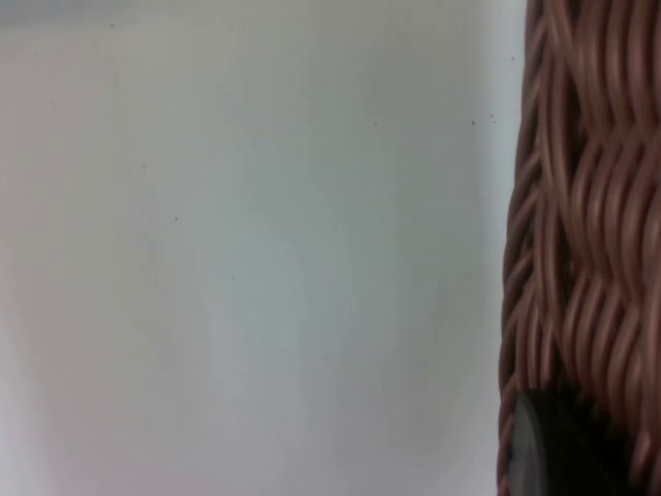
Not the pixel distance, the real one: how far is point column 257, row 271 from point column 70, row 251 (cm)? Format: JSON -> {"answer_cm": 6.9}
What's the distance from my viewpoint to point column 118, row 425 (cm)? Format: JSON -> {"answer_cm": 23.4}
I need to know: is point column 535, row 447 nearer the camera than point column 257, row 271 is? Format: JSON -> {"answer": true}
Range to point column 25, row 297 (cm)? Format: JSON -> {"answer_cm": 21.5}
